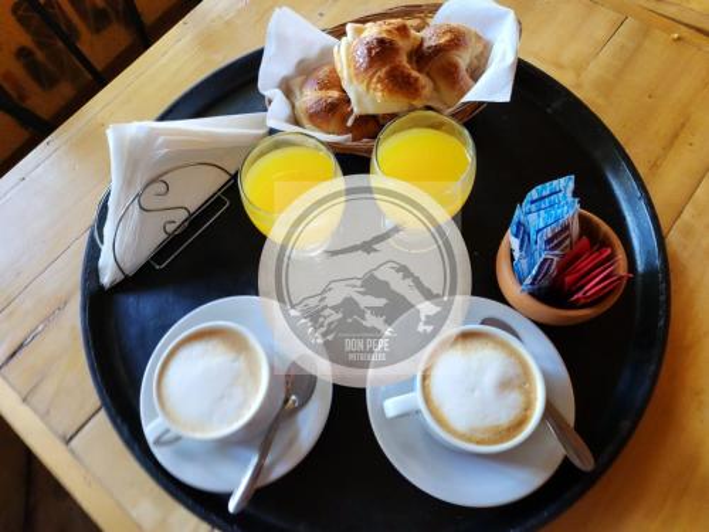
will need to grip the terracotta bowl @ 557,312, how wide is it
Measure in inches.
3.6
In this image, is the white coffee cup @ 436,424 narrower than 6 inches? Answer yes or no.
yes
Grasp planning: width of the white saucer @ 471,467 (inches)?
5.1
